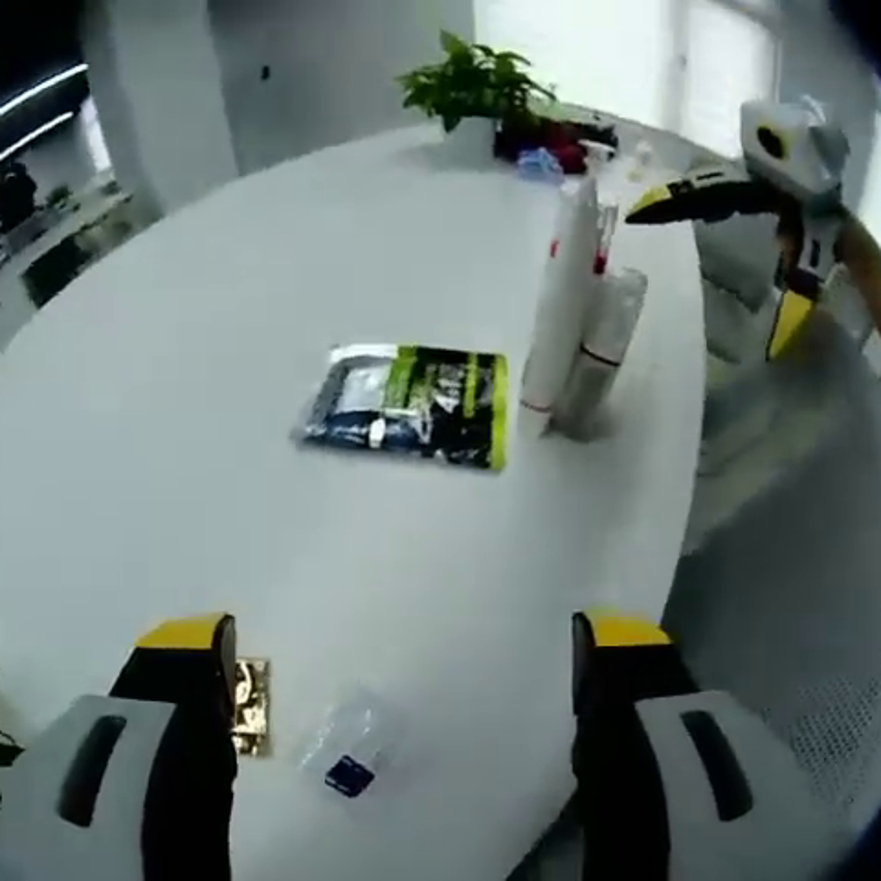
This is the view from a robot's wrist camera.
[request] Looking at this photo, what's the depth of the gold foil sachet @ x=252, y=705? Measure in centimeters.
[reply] Approximately 18.4 cm.
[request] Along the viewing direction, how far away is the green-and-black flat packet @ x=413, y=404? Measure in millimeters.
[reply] About 301 mm.
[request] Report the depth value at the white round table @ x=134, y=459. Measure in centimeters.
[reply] About 29.6 cm from the camera.
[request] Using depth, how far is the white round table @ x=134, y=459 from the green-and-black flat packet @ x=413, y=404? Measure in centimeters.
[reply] The distance is about 25.3 cm.
